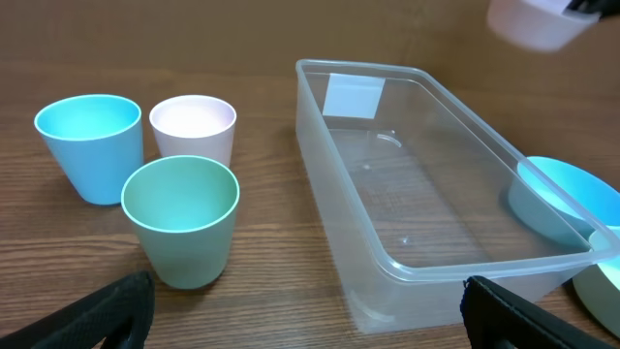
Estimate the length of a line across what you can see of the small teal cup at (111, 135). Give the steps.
Actual size ≈ 7.6 cm
Endpoints: (62, 168), (140, 116)
Size in the image = √((140 - 62)² + (168 - 116)²) = 94 px
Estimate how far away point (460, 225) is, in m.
0.354
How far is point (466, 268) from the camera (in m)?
0.182
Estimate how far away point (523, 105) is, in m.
0.672
